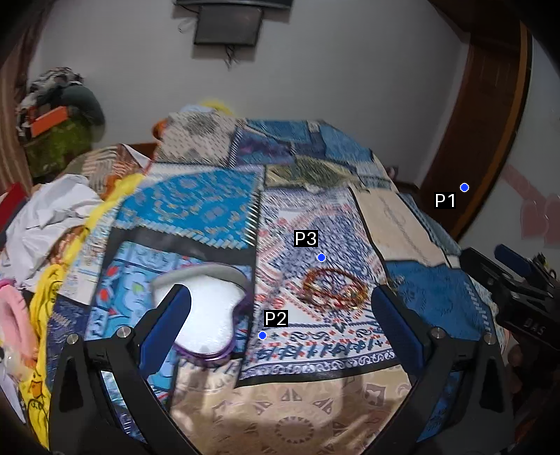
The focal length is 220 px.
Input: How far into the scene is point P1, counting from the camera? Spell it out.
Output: one hundred thirty-one centimetres
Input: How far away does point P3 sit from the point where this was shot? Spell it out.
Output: twenty-three centimetres
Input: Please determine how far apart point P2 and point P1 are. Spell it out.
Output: one hundred ninety-nine centimetres
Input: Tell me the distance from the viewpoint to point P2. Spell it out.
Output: sixteen centimetres
